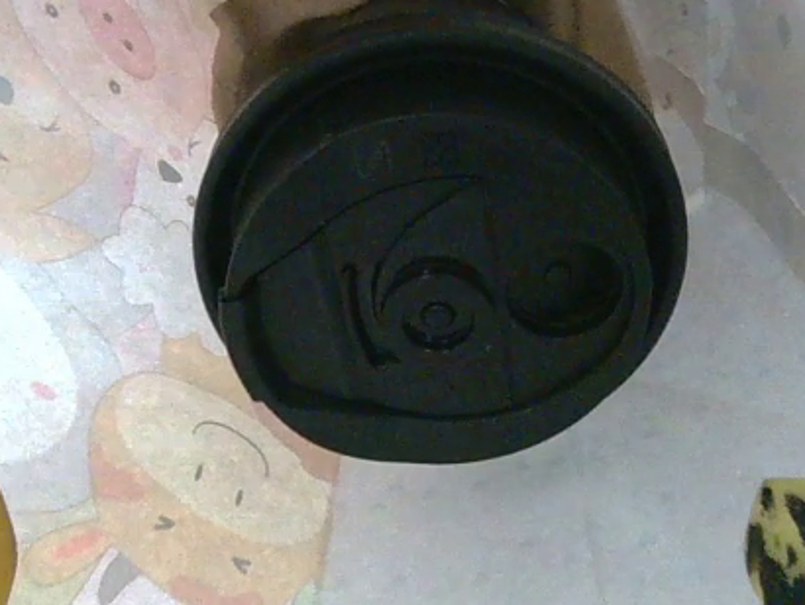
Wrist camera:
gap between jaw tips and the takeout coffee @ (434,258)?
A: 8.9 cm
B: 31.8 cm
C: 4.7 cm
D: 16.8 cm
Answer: C
